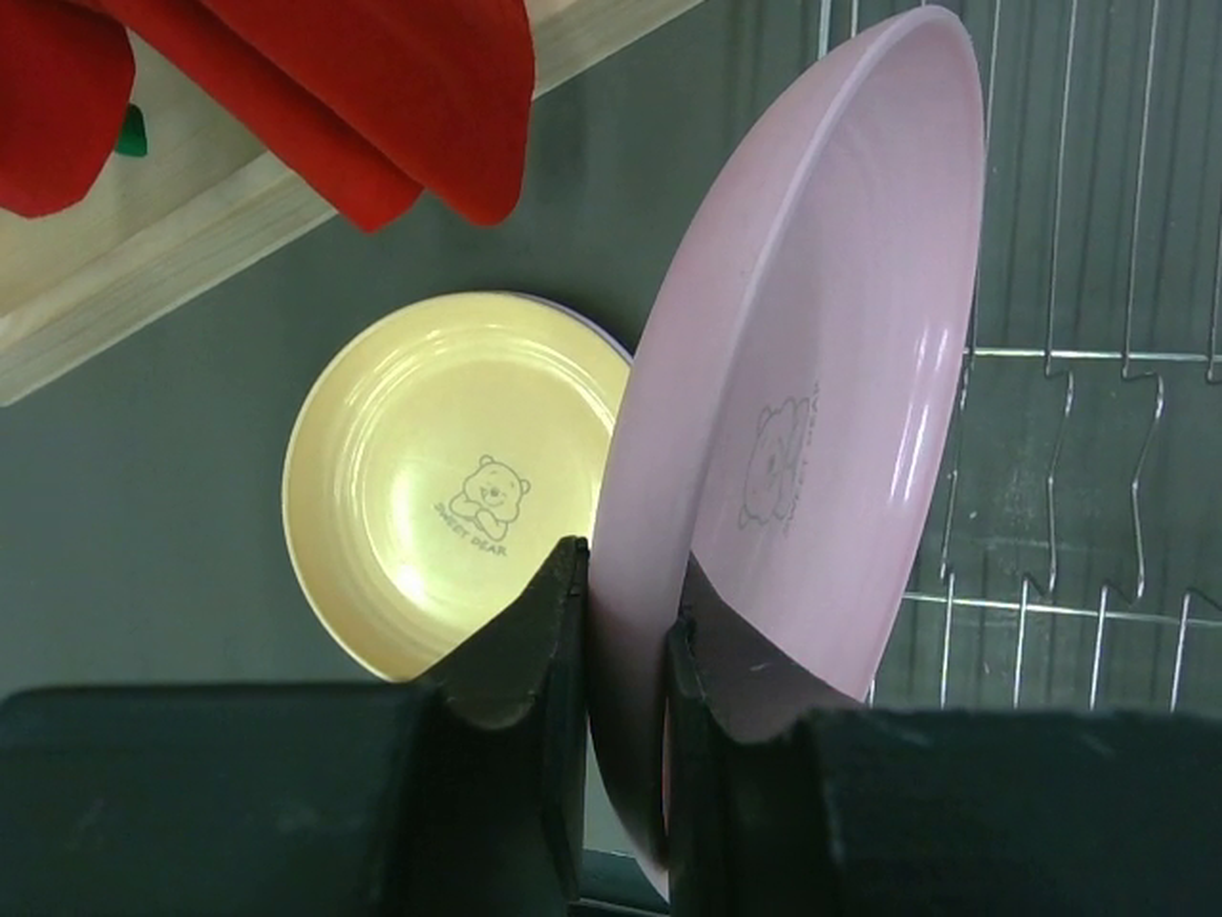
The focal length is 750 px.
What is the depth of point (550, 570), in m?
0.12
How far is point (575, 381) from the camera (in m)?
0.37
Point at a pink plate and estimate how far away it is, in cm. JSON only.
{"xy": [795, 377], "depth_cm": 18.2}
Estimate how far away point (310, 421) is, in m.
0.38
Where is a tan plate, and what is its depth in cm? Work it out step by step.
Pixel: (451, 438)
Opposite edges: (302, 582), (594, 330)
Apparent size = sqrt((594 - 302)^2 + (582 - 330)^2) = 386 px
Actual size: about 19.5 cm
Depth = focal length * actual size / apparent size = 750 * 19.5 / 386 = 37.9 cm
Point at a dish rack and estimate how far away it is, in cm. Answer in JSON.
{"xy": [1066, 581], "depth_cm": 33.7}
